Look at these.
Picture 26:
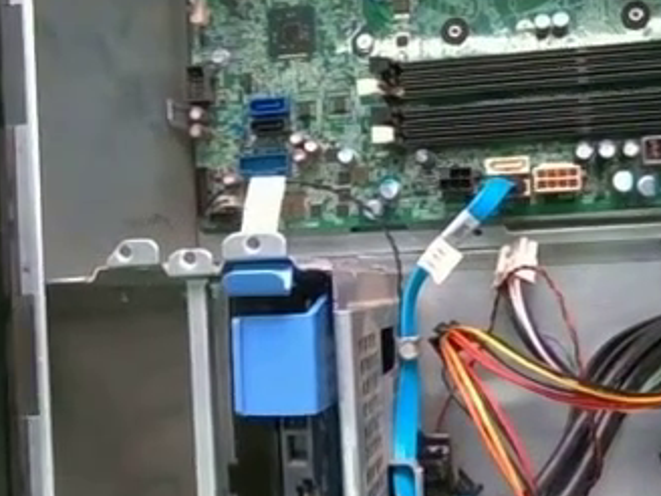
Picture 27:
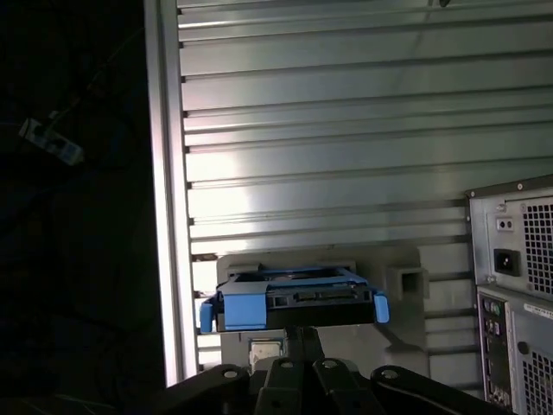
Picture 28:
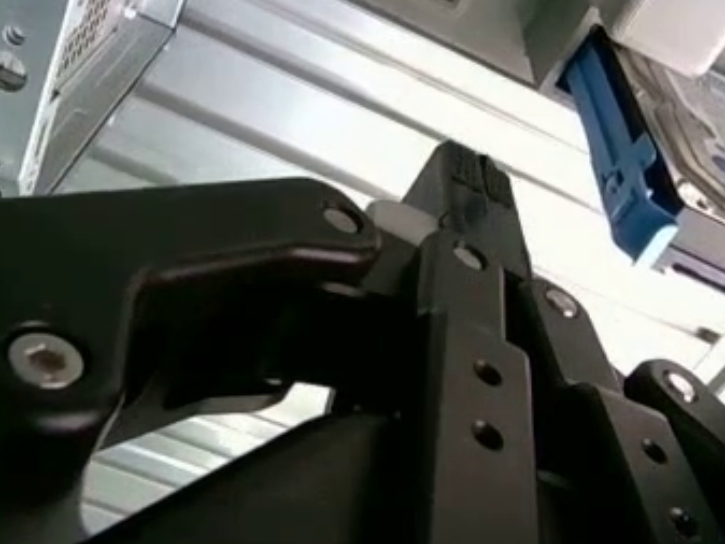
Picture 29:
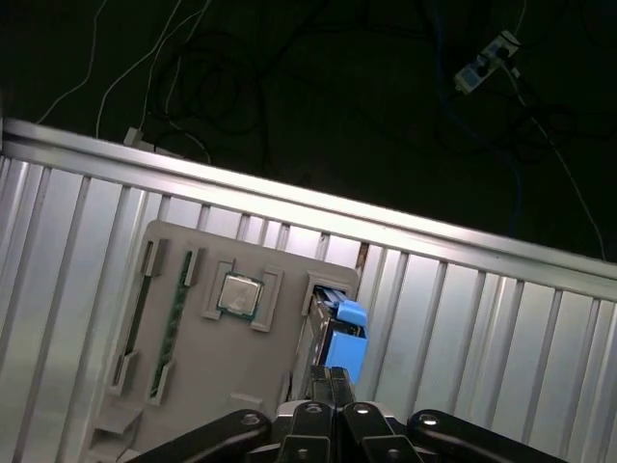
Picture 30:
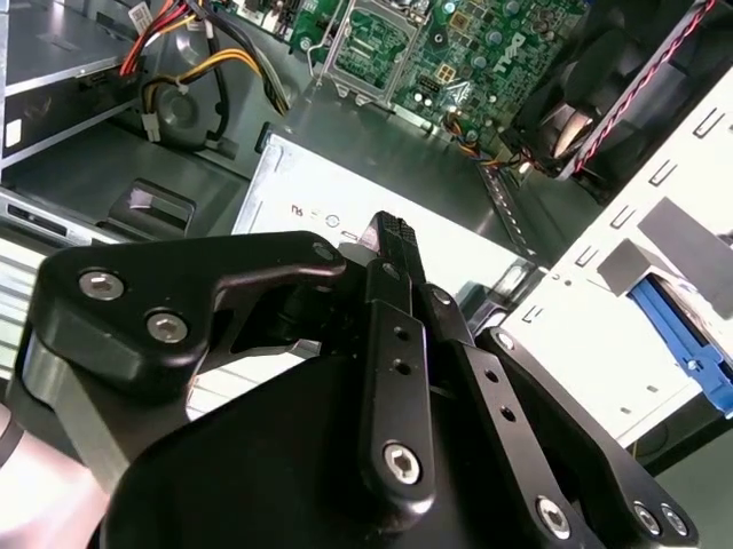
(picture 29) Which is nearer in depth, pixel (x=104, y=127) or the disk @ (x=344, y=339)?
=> The disk @ (x=344, y=339)
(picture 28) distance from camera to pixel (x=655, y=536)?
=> About 8.0 cm
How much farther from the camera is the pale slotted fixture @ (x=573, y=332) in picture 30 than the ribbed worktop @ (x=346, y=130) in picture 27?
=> 7.0 cm
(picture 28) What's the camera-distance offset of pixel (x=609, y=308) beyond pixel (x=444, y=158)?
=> About 27.1 cm
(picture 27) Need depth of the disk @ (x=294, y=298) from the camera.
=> About 21.8 cm
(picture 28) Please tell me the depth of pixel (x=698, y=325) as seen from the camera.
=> About 43.1 cm
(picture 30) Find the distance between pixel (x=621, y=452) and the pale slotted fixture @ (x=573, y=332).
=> About 38.7 cm
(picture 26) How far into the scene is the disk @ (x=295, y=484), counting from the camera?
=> About 21.2 cm
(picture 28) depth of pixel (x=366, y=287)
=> About 11.3 cm
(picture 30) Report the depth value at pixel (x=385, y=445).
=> About 6.5 cm
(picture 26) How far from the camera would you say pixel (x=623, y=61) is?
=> About 31.9 cm
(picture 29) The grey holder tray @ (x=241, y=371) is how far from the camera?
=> About 36.2 cm
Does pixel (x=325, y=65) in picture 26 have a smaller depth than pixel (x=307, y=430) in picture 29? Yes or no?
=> No
